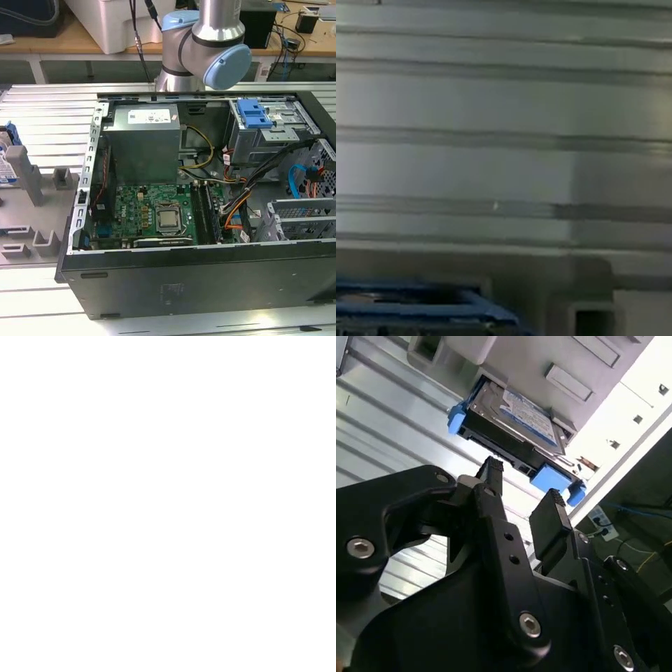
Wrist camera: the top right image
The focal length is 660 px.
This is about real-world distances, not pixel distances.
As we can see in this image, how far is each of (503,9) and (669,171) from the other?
136mm

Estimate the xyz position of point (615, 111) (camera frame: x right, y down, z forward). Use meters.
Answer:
(0.063, -0.033, 0.401)

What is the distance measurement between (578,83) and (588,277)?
0.369 ft

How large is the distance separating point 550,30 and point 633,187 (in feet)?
0.338

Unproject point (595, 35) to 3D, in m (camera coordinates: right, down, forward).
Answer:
(0.052, -0.078, 0.402)

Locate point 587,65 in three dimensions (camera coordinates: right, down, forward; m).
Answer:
(0.047, -0.060, 0.399)

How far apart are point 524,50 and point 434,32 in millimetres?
54

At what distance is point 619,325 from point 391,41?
0.651 ft

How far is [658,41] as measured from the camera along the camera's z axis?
409 millimetres

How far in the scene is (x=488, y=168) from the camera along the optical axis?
384mm

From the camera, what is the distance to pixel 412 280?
0.361 metres

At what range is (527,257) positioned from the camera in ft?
1.249

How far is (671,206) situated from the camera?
0.406 m

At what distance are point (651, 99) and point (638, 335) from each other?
0.137 meters

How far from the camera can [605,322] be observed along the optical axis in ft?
1.172

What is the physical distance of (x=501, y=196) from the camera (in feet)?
1.262

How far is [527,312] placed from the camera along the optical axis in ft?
1.241

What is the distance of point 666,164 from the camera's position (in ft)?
1.333
